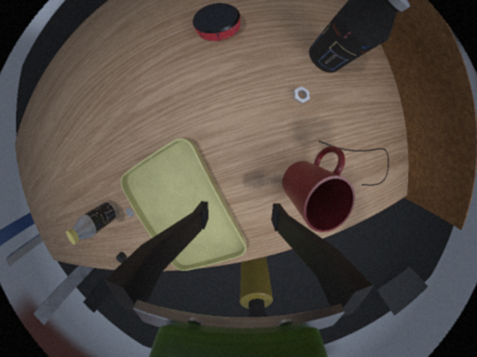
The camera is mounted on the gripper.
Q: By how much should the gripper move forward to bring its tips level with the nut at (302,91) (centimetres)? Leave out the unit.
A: 11.3
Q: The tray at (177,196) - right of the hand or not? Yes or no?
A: no
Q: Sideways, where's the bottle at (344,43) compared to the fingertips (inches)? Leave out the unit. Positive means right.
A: 5.5
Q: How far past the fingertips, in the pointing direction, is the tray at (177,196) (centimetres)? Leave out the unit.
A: 12.3
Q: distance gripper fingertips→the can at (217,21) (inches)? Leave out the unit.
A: 11.8
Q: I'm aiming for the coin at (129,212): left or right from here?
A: left
